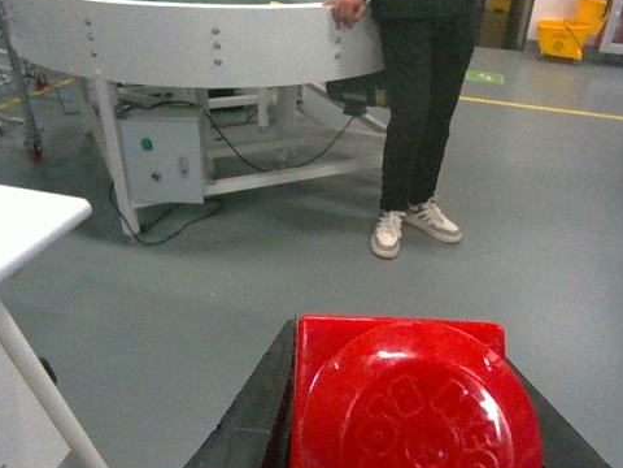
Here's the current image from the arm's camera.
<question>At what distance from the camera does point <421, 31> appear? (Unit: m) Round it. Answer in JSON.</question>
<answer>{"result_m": 1.58}</answer>
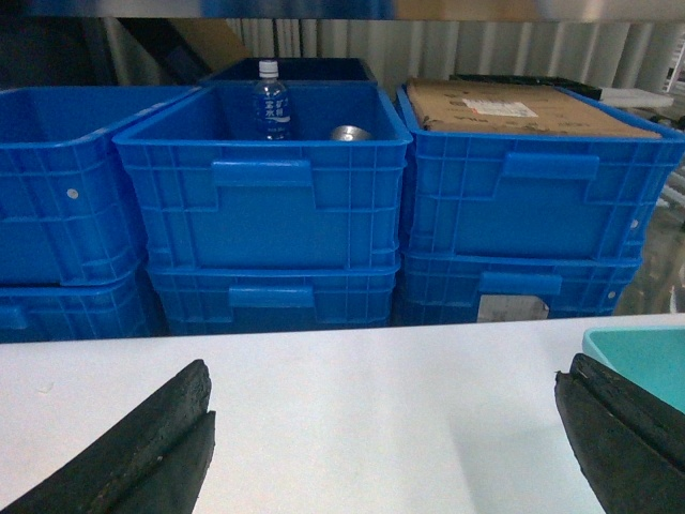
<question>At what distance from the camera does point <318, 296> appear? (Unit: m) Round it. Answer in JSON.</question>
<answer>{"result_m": 0.54}</answer>
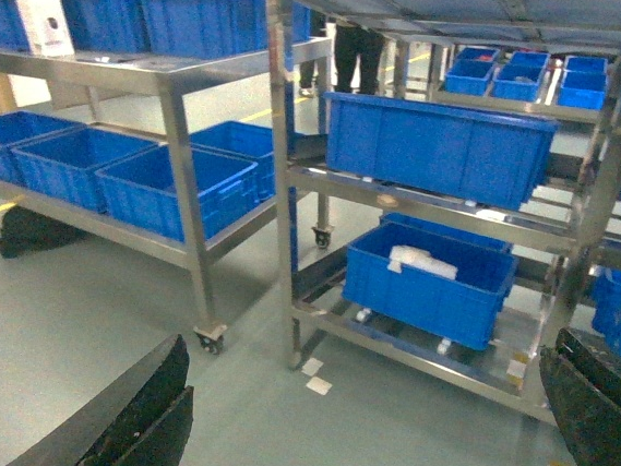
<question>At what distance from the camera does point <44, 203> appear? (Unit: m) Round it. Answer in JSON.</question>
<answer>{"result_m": 1.61}</answer>
